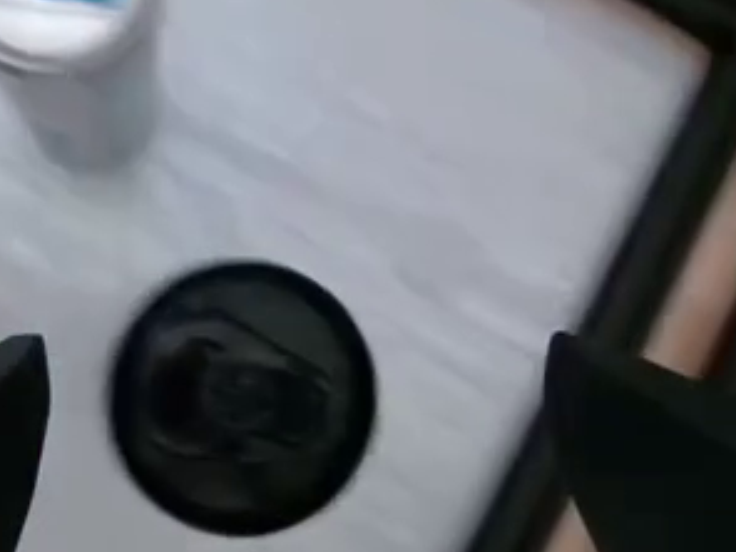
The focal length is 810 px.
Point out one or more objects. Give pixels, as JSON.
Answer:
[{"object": "black-topped slim can", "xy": [244, 399]}]

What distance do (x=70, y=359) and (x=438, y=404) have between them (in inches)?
5.84

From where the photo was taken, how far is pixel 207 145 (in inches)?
12.50

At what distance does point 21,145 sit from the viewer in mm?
298

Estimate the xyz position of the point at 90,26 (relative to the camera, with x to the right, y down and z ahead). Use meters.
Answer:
(-0.064, -0.058, 0.178)

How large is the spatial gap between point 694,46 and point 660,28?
0.056 feet

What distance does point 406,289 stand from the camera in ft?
1.106

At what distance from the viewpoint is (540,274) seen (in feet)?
1.155

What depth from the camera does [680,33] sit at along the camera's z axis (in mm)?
371

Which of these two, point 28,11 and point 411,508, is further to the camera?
point 411,508

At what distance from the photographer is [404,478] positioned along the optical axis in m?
0.333

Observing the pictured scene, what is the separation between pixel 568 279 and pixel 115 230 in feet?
0.615

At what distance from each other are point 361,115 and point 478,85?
0.052 metres

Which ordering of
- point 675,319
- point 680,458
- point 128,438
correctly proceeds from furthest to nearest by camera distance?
1. point 675,319
2. point 128,438
3. point 680,458

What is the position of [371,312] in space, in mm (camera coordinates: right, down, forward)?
(0, 14, 333)

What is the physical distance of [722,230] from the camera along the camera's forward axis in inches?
14.56

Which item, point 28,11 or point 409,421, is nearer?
point 28,11

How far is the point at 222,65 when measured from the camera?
0.320 meters
